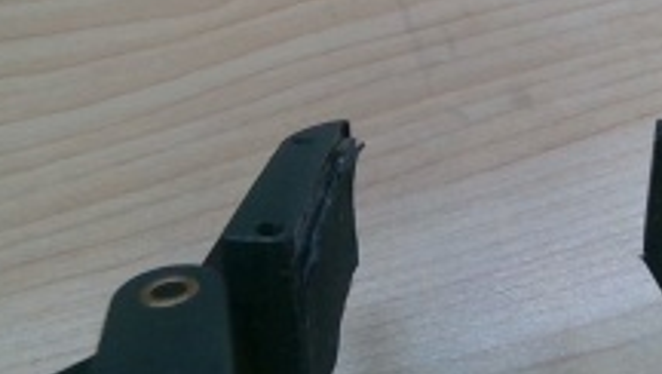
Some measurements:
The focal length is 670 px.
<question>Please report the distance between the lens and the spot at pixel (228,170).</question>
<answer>Its depth is about 6.3 inches.</answer>
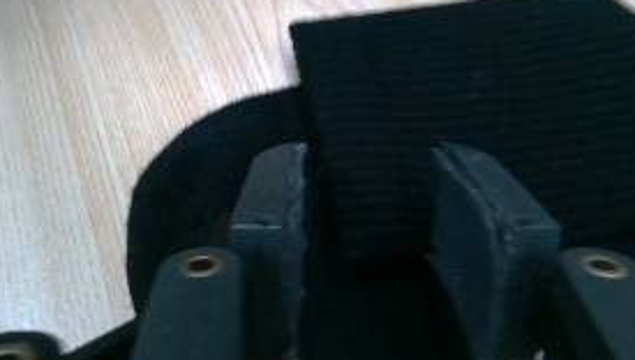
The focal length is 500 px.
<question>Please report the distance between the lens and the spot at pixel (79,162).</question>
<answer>Its depth is about 5.2 inches.</answer>
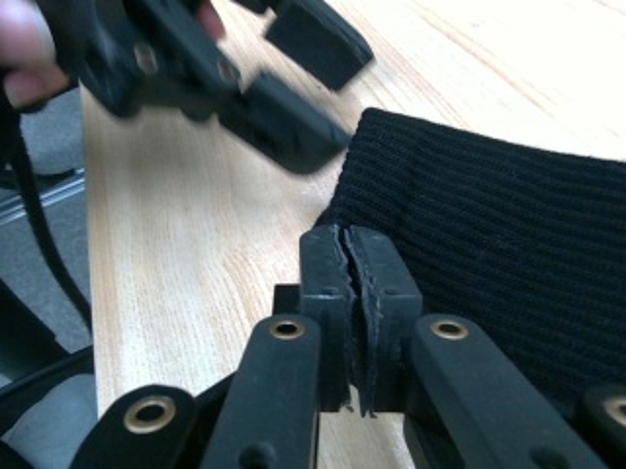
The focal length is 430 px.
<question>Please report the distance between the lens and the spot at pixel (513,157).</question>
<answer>Its depth is about 4.4 inches.</answer>
